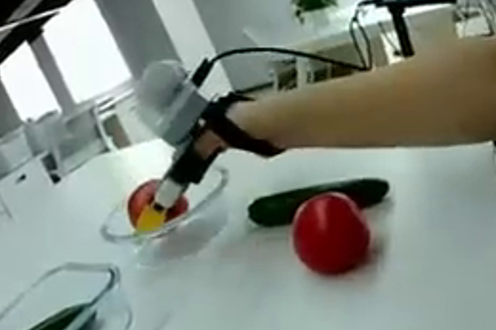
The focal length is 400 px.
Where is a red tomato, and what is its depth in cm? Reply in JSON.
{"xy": [329, 233], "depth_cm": 31.1}
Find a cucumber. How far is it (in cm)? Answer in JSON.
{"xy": [275, 208], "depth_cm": 42.9}
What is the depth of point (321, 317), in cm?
29.0
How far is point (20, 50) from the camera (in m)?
5.607
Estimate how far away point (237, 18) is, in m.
4.621
